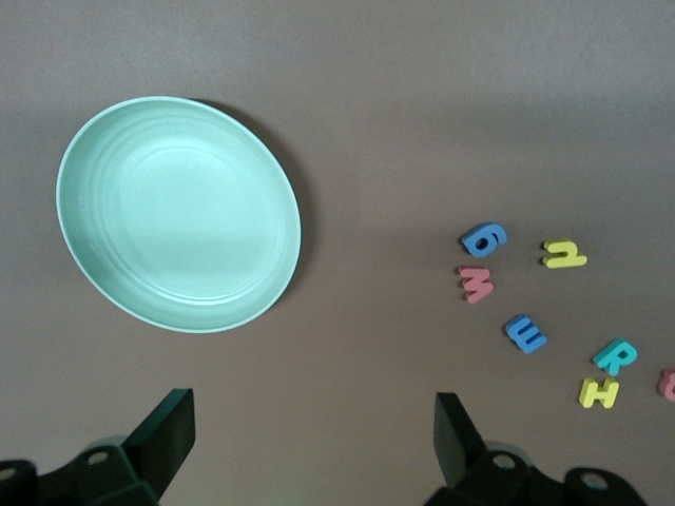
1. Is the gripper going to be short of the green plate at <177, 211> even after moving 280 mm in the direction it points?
no
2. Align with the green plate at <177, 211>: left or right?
left
